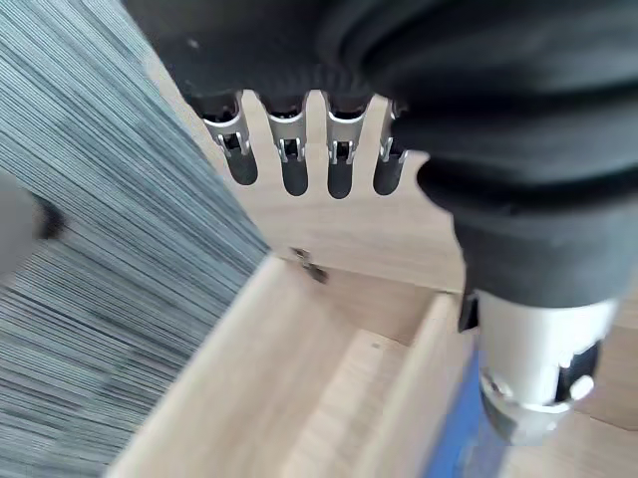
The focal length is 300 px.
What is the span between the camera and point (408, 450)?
34.9 cm

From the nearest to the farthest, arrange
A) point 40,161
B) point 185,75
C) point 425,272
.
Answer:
point 185,75 → point 425,272 → point 40,161

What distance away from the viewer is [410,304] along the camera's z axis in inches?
19.14

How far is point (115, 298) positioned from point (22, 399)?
190mm

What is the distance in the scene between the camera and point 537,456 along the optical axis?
0.502 meters

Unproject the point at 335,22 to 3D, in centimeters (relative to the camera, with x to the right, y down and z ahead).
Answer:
(0.1, -3.5, 4.7)

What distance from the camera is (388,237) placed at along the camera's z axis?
0.383m

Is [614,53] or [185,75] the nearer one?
[614,53]

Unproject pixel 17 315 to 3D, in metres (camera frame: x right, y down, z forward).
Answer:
(-0.462, 0.100, 0.447)

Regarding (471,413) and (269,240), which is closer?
(471,413)

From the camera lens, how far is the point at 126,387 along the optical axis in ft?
1.814

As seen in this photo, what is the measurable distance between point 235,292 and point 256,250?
0.347 feet

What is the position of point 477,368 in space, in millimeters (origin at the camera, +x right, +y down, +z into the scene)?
(212, 171, 428)

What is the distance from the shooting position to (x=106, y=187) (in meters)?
0.509

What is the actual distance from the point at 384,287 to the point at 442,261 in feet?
0.506

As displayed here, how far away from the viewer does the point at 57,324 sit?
48.0 cm

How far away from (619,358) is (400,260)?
0.802 ft

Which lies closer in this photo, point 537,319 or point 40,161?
point 537,319

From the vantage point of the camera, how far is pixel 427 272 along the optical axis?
38.3cm

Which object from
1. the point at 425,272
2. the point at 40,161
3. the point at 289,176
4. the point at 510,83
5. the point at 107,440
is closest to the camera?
the point at 510,83

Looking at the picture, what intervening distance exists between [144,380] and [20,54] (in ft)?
1.840

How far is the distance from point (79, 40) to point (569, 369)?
70.3 centimetres

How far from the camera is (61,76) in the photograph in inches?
18.17
